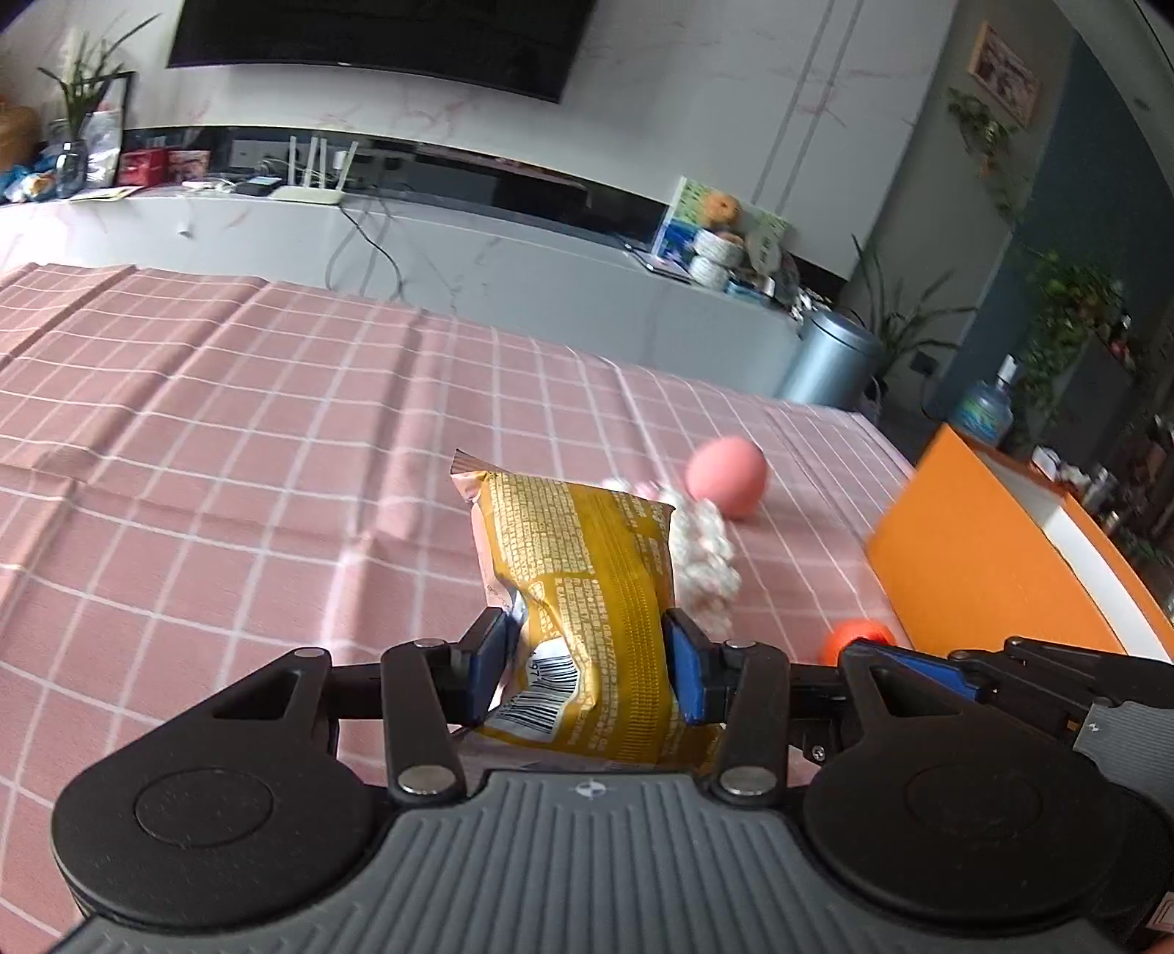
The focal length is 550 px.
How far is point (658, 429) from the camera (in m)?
0.428
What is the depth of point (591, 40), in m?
1.170
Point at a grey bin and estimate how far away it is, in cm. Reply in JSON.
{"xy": [837, 359], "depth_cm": 141.0}
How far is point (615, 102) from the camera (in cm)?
130.2
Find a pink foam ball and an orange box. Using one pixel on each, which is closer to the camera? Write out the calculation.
Pink foam ball: pixel (727, 472), depth ≈ 33.3 cm
Orange box: pixel (980, 555), depth ≈ 26.5 cm
Compare the depths: 26.5 < 33.3
Closer: orange box
